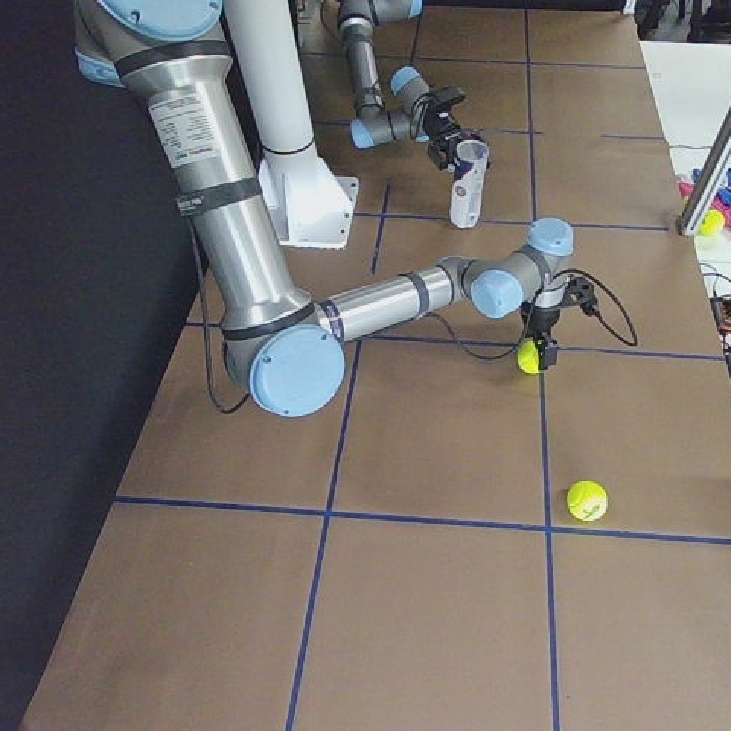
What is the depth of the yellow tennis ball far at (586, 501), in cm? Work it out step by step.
Opposite edges: (567, 501), (606, 501)
Actual size ≈ 6.7 cm
Size in the image = 606 - 567 = 39 px
Focal length ≈ 560 px
Depth = focal length × actual size / size in the image = 560 × 6.7 / 39 = 96.2 cm
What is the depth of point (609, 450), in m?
1.099
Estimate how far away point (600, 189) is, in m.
1.558
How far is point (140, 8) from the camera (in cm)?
51.2
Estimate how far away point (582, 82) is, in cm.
186.8
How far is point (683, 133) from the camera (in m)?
1.878
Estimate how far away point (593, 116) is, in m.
1.763
